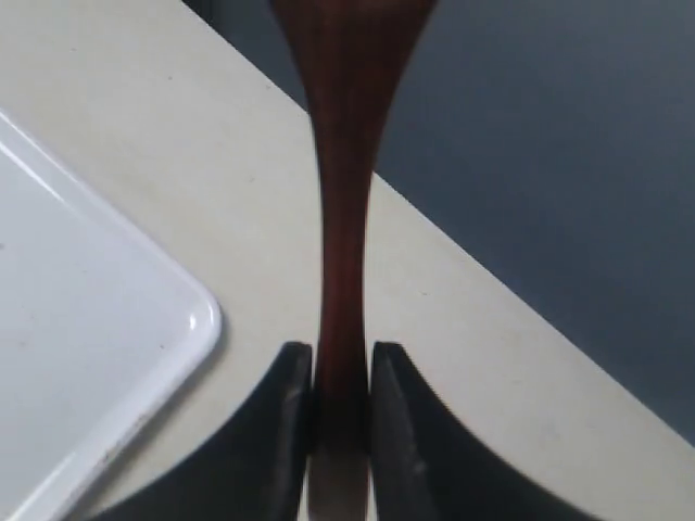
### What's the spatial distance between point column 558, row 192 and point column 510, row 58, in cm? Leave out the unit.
15.9

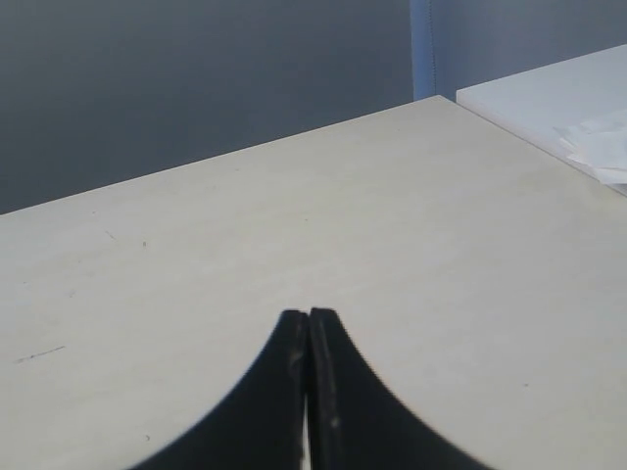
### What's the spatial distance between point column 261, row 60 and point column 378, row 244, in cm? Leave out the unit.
51.0

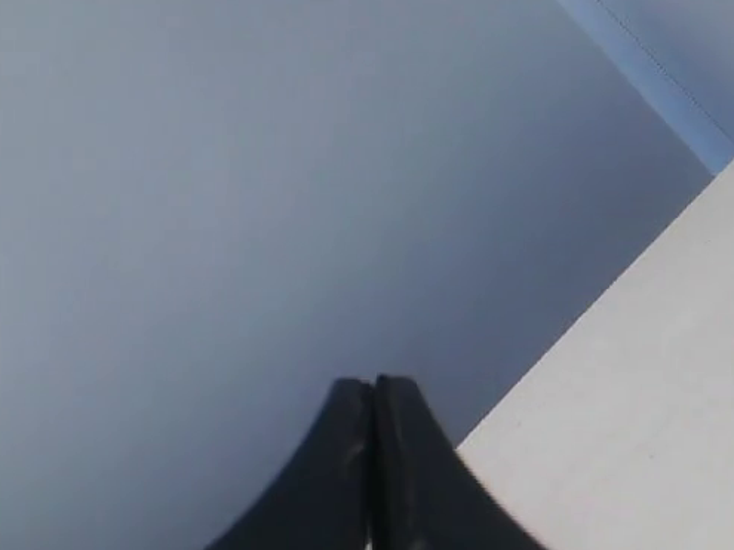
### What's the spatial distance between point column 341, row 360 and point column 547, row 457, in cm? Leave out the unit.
34.2

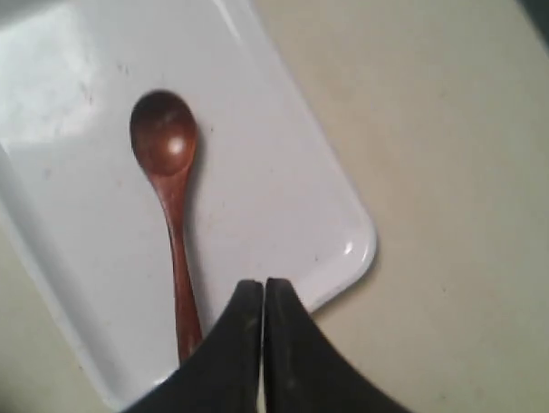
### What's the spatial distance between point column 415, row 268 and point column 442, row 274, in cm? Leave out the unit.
2.0

